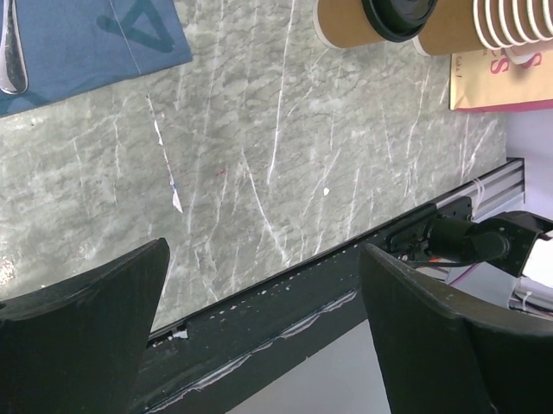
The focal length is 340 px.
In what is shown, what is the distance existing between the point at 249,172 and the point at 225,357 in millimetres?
203

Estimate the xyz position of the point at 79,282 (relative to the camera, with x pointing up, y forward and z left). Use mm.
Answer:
(-21, 95, 55)

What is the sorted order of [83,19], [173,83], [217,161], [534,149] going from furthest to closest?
[534,149] → [217,161] → [173,83] → [83,19]

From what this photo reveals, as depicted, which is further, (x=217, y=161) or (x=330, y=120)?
(x=330, y=120)

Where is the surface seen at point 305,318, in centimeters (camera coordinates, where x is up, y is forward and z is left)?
(-13.5, 41.7, -3.7)

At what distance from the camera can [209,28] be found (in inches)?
12.22

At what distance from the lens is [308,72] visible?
1.220 feet

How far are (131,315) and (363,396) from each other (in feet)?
1.608

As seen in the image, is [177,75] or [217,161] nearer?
[177,75]

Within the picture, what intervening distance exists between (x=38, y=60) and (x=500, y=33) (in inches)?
17.43

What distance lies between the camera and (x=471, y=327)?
6.4 cm

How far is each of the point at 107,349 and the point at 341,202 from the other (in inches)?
14.08

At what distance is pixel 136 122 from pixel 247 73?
4.69 inches

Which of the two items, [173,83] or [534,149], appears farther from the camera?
[534,149]

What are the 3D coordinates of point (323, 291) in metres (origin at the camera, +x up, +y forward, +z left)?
(-0.104, 0.429, -0.061)

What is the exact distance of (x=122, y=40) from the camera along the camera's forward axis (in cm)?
27.3

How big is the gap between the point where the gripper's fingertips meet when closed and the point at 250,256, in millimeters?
223

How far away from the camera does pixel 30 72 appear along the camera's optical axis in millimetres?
246

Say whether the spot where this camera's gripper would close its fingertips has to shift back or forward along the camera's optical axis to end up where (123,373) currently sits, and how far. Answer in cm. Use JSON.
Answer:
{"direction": "back", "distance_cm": 4.2}

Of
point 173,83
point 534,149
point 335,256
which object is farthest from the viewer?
point 534,149

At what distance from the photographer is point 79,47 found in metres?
0.259

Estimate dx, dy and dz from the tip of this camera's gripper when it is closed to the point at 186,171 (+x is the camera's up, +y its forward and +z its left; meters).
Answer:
(0.054, 0.170, 0.078)

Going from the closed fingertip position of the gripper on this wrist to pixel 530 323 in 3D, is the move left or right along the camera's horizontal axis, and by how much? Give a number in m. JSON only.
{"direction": "right", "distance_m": 0.055}

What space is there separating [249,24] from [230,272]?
0.252 m

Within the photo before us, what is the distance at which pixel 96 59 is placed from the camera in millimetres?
266

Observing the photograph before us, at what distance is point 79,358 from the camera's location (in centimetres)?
8.3

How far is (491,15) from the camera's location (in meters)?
0.355
